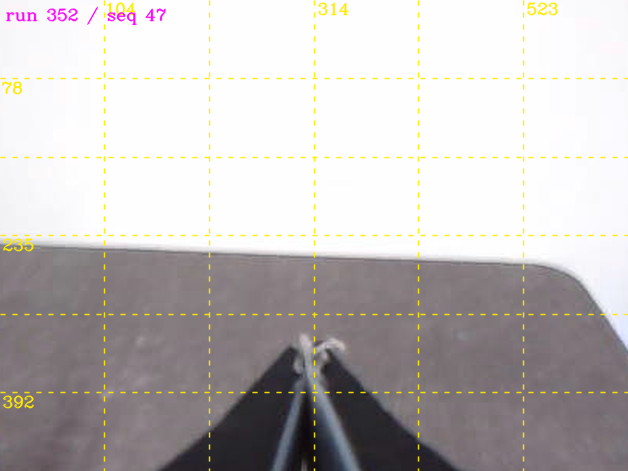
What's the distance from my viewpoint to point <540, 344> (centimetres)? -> 78.7cm.
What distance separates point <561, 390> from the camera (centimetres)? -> 72.1cm.
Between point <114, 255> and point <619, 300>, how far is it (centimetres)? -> 67.5cm.
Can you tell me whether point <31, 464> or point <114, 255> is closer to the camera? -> Point <31, 464>.
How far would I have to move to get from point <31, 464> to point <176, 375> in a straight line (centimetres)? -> 15.4cm.
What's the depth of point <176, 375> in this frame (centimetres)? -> 69.5cm.
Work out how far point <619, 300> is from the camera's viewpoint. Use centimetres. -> 96.2cm.
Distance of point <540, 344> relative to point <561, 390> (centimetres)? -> 7.5cm.
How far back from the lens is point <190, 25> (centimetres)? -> 76.5cm.
